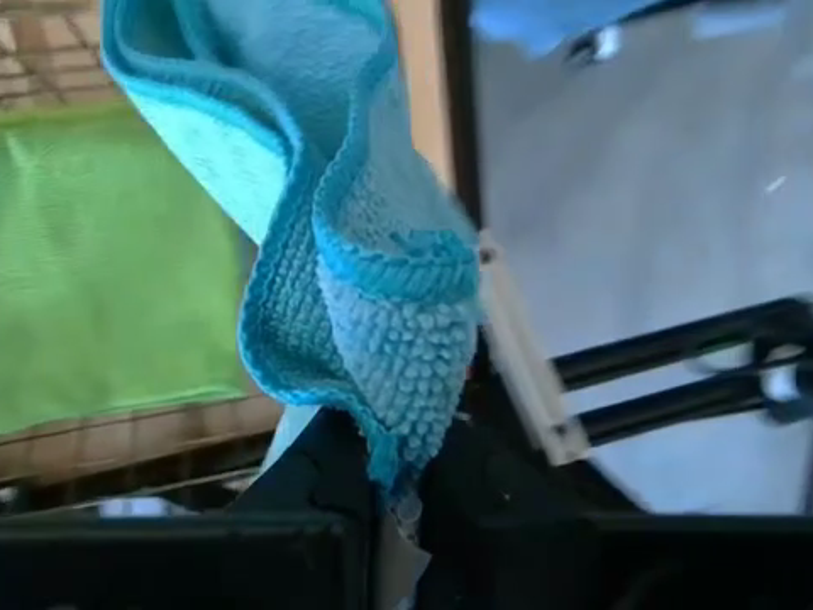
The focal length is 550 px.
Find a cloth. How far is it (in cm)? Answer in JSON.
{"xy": [16, 270], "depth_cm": 27.6}
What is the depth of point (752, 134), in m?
1.019
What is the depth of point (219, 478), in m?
0.345
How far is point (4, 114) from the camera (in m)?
0.256
